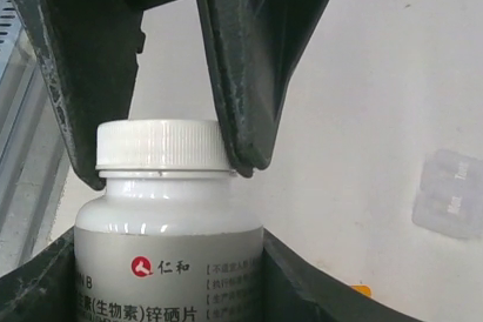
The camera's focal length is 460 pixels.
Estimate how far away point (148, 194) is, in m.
0.108
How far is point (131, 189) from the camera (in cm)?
11.0
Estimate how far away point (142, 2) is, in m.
0.169
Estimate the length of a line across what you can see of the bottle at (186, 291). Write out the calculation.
Physical size ~ 4.6 cm
Opposite edges: (76, 291), (260, 291)
Size in pixels = 260 - 76 = 184 px
